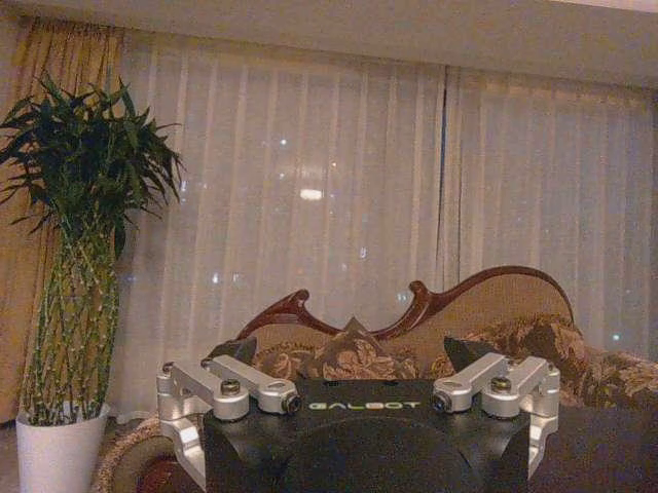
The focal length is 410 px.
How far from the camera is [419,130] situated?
8.733ft

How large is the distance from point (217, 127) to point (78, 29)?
3.116 feet

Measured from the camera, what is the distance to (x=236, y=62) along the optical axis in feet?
8.42

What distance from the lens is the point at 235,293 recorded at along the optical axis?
251.8cm

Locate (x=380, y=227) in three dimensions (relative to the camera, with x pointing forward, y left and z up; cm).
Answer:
(260.4, -32.2, 15.8)

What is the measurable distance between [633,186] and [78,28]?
371.4 cm

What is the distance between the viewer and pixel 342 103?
261.4 centimetres

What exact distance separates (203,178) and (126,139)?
0.80 meters

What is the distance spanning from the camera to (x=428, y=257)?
2.63 m

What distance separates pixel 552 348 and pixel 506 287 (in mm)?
371

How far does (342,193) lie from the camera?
2588mm

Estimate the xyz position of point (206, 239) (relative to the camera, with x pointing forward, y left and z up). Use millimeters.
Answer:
(2513, 771, 77)

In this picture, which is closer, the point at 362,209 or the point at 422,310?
the point at 422,310

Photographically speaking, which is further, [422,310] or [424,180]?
[424,180]

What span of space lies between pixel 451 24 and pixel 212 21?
1.29 metres

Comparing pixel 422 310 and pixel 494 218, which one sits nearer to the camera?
pixel 422 310

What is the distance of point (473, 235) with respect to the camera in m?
2.69

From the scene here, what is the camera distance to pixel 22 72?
229.9 cm

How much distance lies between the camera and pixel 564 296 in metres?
2.08

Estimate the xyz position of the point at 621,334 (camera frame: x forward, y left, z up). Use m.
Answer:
(2.727, -1.973, -0.558)

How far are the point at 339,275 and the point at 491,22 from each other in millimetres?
1604
